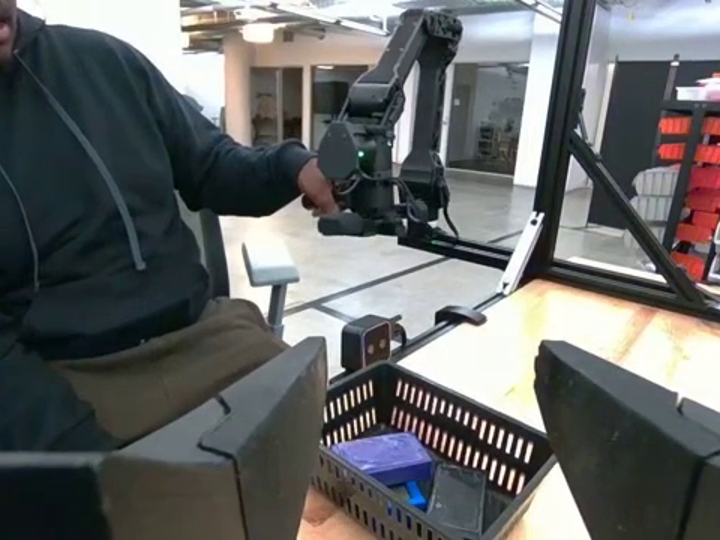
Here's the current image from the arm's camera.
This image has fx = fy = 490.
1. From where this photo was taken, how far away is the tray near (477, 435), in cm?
about 33.7 cm
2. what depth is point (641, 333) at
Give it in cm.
about 58.8 cm
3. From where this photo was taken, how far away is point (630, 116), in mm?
about 3429 mm
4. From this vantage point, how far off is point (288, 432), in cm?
about 7.8 cm
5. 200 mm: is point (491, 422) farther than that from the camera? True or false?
true
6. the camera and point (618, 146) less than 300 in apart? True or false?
true
